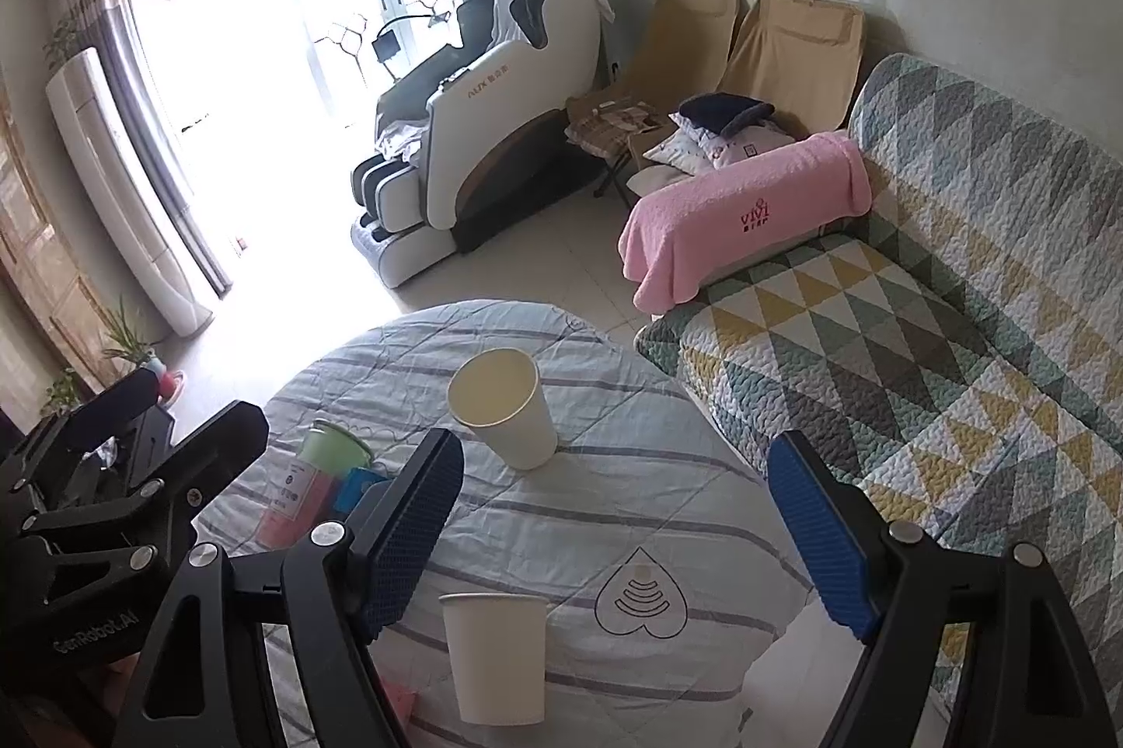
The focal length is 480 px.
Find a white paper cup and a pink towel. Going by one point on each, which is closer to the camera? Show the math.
White paper cup: at (494, 634), depth: about 23.7 cm
Pink towel: at (692, 227), depth: about 90.4 cm
Comparison: 23.7 < 90.4
Closer: white paper cup
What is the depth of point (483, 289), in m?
1.778
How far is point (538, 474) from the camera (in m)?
0.380
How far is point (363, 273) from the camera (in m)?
2.002
